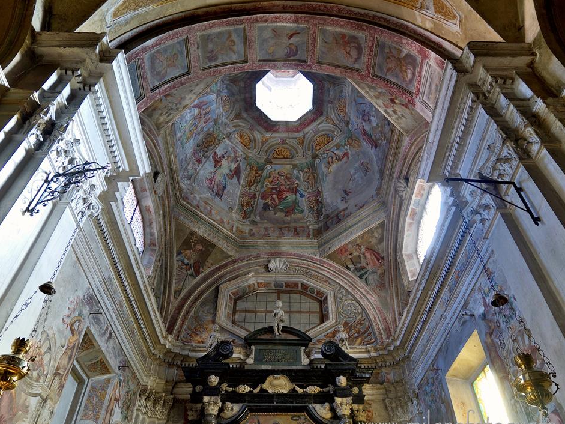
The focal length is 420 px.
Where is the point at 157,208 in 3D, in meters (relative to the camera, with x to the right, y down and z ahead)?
(-3.38, -0.09, 11.40)

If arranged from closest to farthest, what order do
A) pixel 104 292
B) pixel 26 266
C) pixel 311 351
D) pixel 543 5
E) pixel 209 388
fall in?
pixel 26 266
pixel 543 5
pixel 104 292
pixel 209 388
pixel 311 351

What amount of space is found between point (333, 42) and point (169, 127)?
5252 mm

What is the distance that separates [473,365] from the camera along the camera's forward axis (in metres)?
7.76

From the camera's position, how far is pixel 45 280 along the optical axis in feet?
16.2

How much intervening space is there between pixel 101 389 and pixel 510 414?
7.21 metres

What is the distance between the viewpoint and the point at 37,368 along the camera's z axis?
571 cm

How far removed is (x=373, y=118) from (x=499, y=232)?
7.73m

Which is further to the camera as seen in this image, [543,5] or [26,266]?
[543,5]

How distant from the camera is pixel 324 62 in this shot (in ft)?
29.0

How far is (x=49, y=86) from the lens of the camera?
528cm

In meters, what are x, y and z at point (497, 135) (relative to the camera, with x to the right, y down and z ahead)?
(2.72, -0.97, 5.40)

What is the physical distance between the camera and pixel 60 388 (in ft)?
21.1

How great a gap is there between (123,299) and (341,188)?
8.05 metres

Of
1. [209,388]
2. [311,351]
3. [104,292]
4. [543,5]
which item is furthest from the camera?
[311,351]

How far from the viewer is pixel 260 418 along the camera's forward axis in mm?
9067

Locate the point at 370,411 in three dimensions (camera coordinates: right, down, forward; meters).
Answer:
(2.09, 4.76, 10.11)

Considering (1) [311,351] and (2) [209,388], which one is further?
(1) [311,351]

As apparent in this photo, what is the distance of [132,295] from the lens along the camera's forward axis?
894cm

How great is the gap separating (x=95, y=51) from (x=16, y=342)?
387 centimetres

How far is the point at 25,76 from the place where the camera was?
5.35 metres

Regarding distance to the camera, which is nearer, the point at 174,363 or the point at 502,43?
the point at 502,43

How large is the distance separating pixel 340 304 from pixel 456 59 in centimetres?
803
